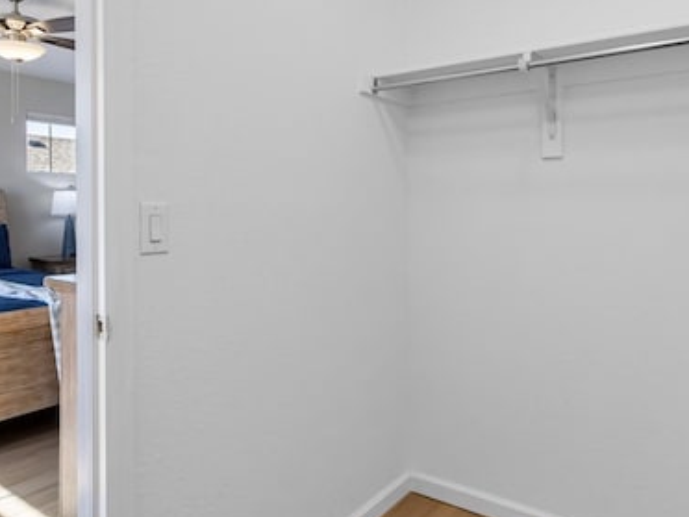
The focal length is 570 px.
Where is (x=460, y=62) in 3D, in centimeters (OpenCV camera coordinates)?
(38, -65, 185)

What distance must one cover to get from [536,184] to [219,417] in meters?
1.34

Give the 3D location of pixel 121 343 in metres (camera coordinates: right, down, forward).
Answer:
(-0.50, 0.19, 1.27)

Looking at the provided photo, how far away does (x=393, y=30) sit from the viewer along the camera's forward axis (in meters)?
2.20

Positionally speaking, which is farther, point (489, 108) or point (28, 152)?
point (28, 152)

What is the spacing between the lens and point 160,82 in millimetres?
1329

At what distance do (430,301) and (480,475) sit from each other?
0.68 metres

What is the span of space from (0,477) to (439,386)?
6.58 feet

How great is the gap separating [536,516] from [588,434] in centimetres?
37

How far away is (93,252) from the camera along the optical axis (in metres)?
1.22

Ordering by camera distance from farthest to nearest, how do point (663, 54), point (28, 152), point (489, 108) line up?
point (28, 152) → point (489, 108) → point (663, 54)

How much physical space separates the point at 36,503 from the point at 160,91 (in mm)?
1931

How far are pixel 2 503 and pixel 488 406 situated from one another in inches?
78.9

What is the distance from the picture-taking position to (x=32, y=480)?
2.55 metres

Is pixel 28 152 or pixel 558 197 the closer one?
pixel 558 197

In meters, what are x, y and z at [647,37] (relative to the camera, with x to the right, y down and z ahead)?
(0.84, -0.62, 1.59)

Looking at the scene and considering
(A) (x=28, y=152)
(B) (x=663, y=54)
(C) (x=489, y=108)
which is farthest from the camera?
(A) (x=28, y=152)

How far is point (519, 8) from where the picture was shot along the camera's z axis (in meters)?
2.04

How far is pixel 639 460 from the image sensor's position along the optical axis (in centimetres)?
194

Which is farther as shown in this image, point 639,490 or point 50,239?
point 50,239

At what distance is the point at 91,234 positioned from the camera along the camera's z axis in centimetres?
121

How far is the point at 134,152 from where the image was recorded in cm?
127

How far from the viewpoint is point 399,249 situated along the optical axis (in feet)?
7.55
